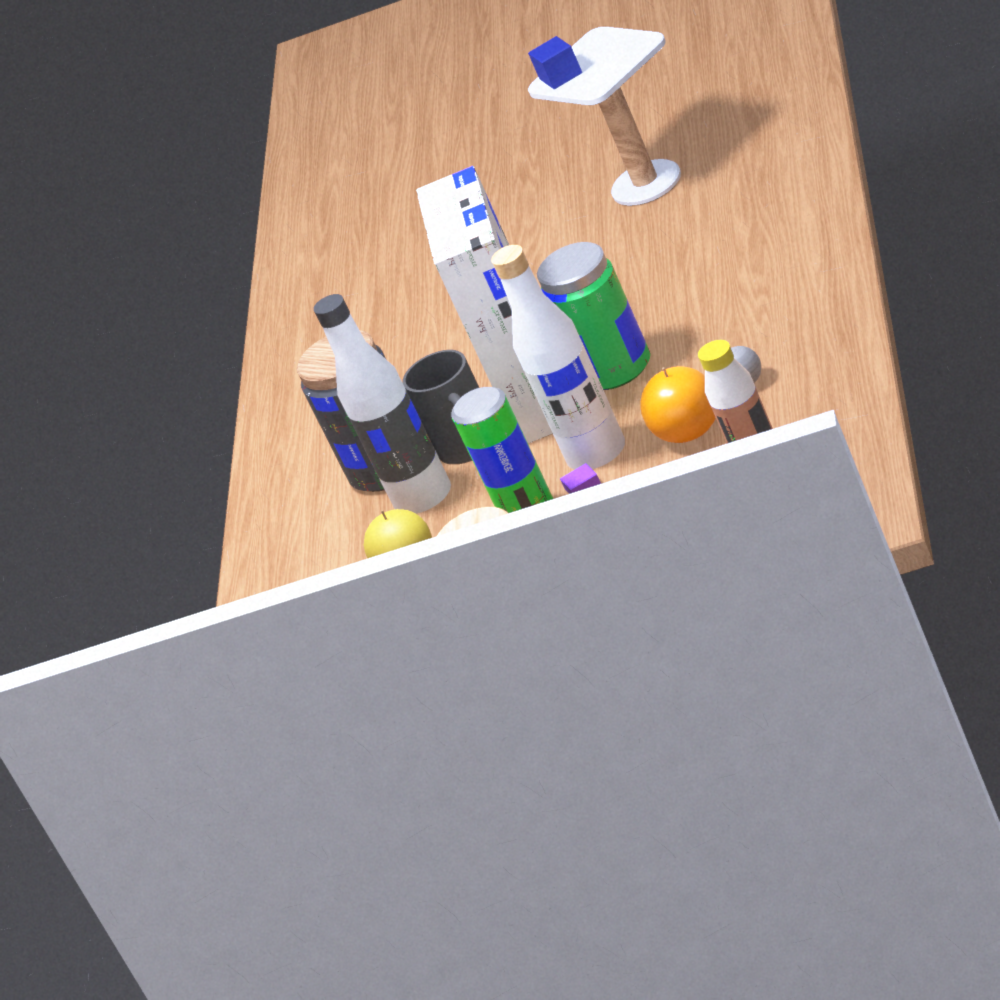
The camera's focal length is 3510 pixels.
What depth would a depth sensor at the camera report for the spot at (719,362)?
about 313 centimeters
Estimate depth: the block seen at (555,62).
about 357 centimeters
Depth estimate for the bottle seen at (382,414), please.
about 329 centimeters
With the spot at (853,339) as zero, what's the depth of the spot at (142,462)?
about 198 centimeters
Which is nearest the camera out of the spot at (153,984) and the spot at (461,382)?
the spot at (153,984)
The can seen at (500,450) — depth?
about 321 centimeters
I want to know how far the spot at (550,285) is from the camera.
about 333 centimeters
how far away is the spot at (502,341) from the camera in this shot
about 331 centimeters
